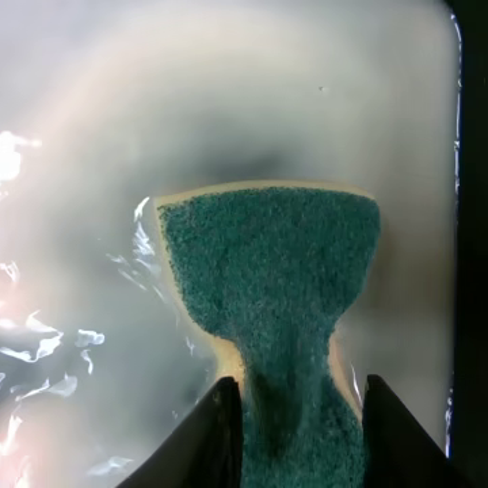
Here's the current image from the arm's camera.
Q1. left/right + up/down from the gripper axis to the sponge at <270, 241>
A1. Left by 7 mm, up by 29 mm.

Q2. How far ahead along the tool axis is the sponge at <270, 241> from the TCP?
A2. Approx. 19 mm.

